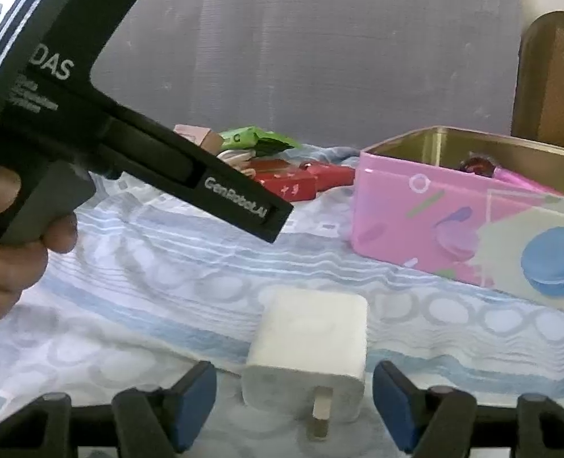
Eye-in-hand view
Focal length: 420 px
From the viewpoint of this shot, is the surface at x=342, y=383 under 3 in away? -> no
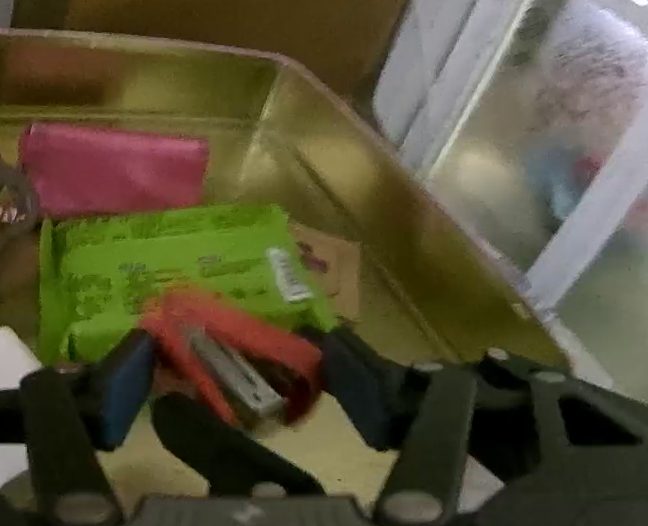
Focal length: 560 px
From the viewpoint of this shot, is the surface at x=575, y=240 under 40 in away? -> yes
